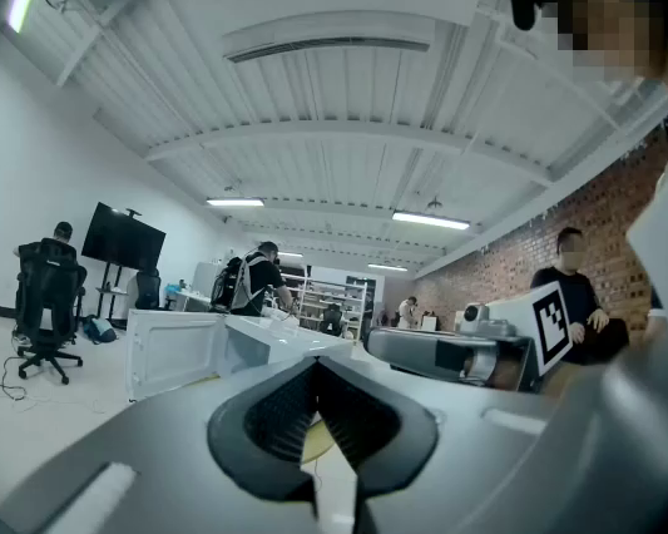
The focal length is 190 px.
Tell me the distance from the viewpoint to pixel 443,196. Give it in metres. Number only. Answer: 2.73
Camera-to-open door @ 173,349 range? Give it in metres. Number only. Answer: 0.44
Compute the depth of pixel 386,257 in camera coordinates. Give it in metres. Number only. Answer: 5.33
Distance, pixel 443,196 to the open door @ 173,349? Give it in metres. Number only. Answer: 3.49
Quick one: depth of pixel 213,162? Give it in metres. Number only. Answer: 2.53
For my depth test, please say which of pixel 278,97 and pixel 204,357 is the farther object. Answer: pixel 278,97
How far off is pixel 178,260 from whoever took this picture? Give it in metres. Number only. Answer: 3.20
